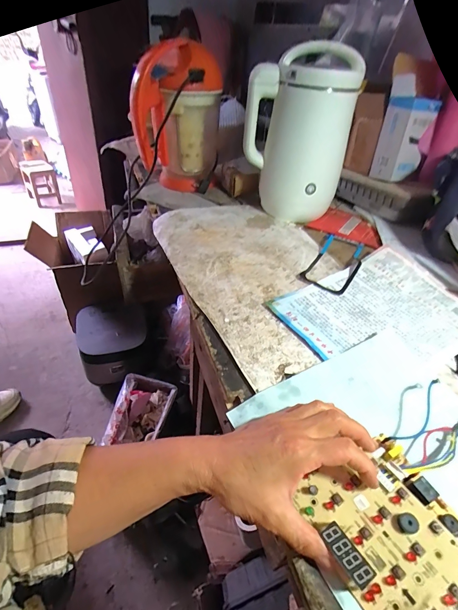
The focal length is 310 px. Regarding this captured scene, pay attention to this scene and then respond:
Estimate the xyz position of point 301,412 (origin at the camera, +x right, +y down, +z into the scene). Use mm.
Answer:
(71, 104, 303)

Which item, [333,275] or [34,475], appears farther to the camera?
[333,275]

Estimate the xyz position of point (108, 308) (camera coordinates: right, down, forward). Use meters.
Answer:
(-0.488, 0.016, 1.268)

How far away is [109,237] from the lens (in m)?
1.112

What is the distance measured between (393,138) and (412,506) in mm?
697

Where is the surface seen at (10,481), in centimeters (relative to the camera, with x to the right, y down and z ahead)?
(-18.0, 14.5, 25.7)

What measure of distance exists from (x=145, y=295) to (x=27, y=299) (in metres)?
1.128

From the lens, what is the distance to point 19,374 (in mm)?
1236

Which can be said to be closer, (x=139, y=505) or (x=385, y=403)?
(x=139, y=505)

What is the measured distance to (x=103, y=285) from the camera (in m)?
1.207

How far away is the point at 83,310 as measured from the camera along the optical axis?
1250mm

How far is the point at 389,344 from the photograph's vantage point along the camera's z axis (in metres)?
0.419

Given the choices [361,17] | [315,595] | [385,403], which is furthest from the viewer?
[361,17]

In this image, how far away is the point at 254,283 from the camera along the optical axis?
0.517 metres

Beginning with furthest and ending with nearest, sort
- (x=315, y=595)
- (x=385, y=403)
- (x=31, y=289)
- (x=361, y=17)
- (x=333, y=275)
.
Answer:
(x=31, y=289) > (x=361, y=17) > (x=333, y=275) > (x=385, y=403) > (x=315, y=595)

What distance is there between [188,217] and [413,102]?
50.5 cm

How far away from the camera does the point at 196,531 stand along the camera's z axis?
901mm

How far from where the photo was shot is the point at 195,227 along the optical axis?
64.6 cm

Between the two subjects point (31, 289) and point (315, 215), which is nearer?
point (315, 215)

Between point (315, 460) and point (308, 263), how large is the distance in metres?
0.390

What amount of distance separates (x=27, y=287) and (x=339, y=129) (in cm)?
159.6

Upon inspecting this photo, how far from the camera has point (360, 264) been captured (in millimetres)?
537

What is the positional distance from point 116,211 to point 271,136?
446 millimetres
